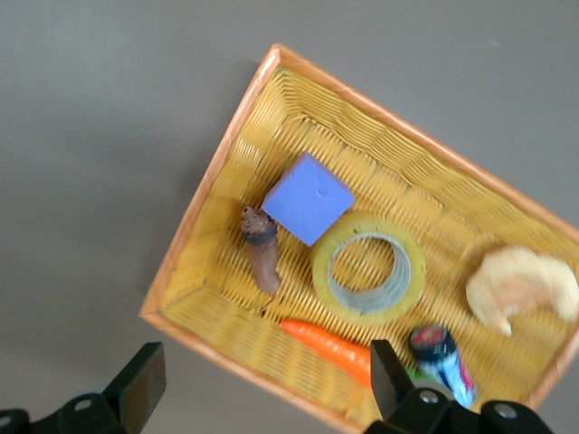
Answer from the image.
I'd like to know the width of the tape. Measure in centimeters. 11.4
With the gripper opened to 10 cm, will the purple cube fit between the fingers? yes
